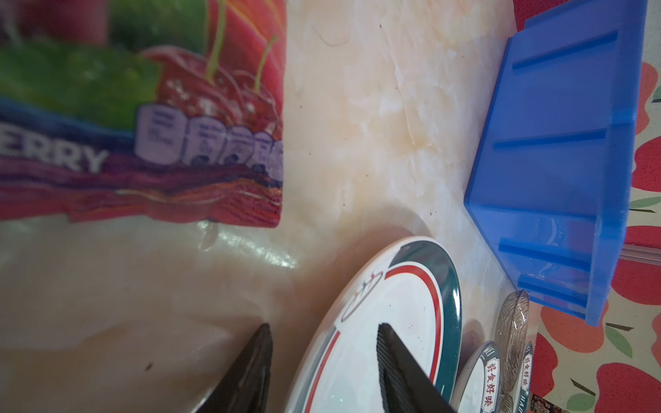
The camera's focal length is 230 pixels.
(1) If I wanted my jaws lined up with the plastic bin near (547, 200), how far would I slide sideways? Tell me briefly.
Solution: Roughly 174 millimetres to the right.
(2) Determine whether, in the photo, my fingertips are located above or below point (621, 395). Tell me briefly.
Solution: In the photo, the fingertips are above point (621, 395).
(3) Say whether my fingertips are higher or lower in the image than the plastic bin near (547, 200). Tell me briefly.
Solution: The fingertips are lower in the image.
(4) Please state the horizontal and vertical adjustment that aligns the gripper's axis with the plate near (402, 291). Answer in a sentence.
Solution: Shift 53 millimetres to the right and 31 millimetres down.
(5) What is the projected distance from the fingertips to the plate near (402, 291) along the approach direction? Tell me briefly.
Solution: 50 millimetres ahead.
